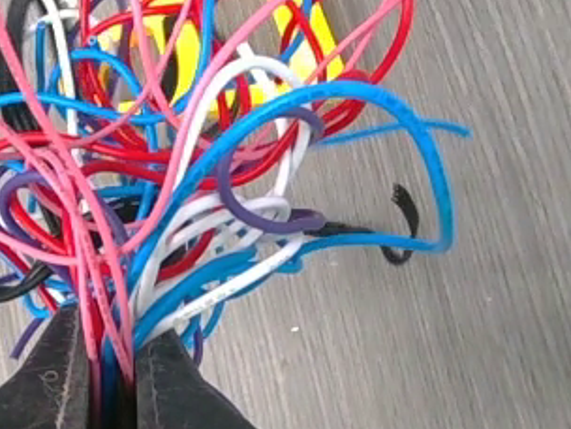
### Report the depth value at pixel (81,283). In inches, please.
4.8

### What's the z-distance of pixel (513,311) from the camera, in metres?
0.341

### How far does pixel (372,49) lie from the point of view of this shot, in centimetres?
36.6

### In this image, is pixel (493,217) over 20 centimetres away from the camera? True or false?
True

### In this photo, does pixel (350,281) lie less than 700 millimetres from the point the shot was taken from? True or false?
True

